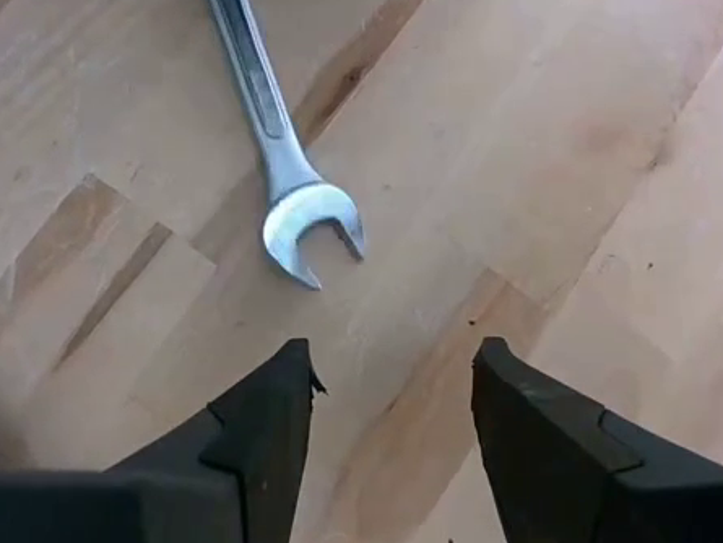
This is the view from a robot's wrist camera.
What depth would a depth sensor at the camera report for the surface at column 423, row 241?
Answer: Looks like 154 mm.
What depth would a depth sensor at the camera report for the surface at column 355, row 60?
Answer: Looks like 154 mm.
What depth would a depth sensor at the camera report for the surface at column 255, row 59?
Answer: Looks like 147 mm.
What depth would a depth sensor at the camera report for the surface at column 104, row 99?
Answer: Looks like 139 mm.
